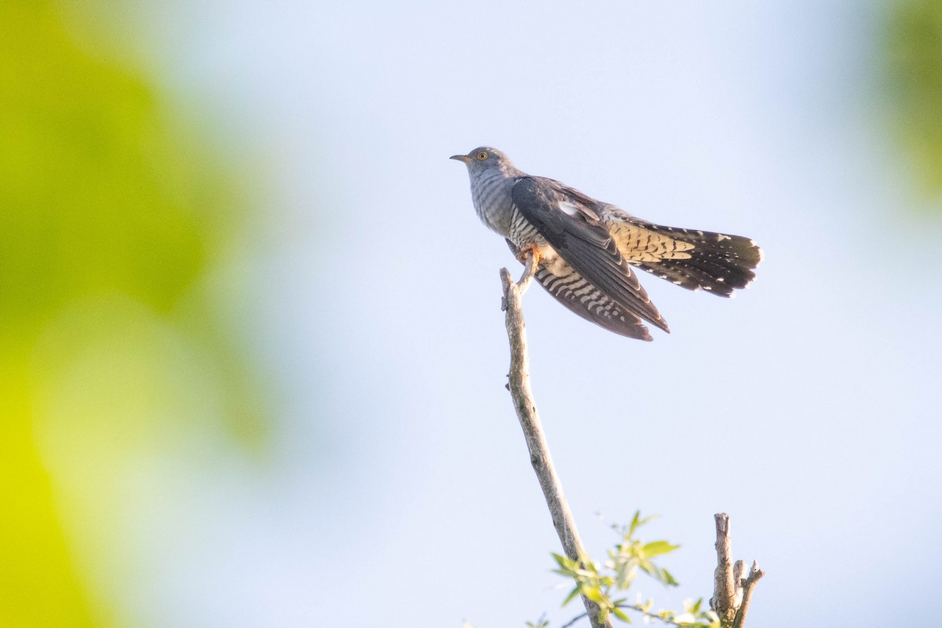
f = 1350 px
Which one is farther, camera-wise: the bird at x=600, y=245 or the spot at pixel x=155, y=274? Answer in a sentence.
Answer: Depth comparison of the bird at x=600, y=245 and the spot at pixel x=155, y=274: the farther is the bird at x=600, y=245.
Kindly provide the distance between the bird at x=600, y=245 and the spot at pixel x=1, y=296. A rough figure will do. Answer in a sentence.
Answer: Measured in 3D, the distance from the bird at x=600, y=245 to the spot at pixel x=1, y=296 is 70 centimetres.
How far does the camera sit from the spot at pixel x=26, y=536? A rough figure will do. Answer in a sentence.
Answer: Measured from the camera, the spot at pixel x=26, y=536 is 65 centimetres away.
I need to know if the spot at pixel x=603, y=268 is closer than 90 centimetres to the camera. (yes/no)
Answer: no
